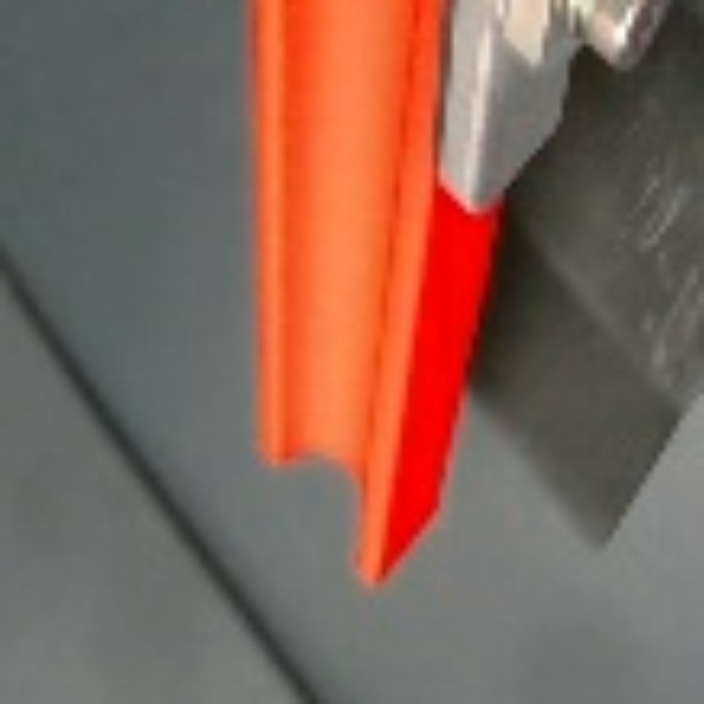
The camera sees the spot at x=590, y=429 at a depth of 28.8 cm.
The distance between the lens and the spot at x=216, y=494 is 37.6 cm.
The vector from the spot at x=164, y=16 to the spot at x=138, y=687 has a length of 17.7 cm.
